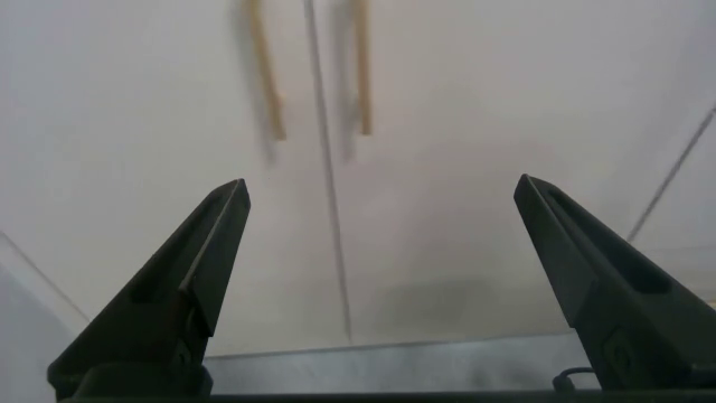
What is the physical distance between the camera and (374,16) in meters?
0.260

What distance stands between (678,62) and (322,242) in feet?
1.232

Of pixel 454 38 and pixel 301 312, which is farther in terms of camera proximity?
pixel 301 312

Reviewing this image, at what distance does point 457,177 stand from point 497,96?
0.300 ft

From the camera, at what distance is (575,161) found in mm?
369

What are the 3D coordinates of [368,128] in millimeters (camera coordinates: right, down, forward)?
(12, -66, 310)

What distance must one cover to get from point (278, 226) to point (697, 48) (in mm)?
414

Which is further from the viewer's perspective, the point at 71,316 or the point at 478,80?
the point at 71,316

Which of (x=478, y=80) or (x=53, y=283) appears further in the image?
(x=53, y=283)

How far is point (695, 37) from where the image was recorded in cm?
28.7

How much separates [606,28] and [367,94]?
19.2cm

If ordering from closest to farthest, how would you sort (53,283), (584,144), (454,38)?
(454,38) < (584,144) < (53,283)

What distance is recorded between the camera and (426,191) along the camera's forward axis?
0.384m

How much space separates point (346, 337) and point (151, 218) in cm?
36.4

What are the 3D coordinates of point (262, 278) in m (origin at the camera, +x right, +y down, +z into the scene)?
(-0.120, 0.095, 0.473)

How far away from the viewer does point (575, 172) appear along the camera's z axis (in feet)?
1.246

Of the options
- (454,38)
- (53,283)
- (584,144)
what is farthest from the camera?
(53,283)

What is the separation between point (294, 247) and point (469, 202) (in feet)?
0.682

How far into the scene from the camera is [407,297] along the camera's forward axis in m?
0.530

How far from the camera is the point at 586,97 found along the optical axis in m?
0.318

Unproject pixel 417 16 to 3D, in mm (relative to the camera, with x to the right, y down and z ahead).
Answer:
(46, -137, 261)

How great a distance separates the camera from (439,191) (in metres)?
0.385

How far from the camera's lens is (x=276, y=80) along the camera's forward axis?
28.9 cm
